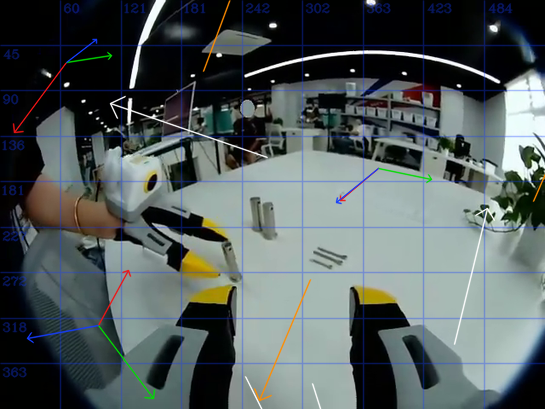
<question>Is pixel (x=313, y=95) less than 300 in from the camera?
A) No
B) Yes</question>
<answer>B</answer>
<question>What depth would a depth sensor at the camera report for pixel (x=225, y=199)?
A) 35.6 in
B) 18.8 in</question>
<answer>B</answer>
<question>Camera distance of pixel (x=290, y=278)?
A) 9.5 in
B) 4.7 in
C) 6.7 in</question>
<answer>A</answer>
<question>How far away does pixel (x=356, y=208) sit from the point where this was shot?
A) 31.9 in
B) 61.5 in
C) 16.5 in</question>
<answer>C</answer>
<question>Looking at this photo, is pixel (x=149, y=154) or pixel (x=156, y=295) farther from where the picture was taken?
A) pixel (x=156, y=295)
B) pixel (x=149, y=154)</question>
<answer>B</answer>
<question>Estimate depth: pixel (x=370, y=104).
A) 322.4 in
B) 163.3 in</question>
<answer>B</answer>
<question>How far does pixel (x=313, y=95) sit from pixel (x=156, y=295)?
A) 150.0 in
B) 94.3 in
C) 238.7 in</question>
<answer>C</answer>
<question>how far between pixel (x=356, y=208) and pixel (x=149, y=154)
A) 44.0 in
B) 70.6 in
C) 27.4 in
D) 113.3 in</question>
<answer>C</answer>
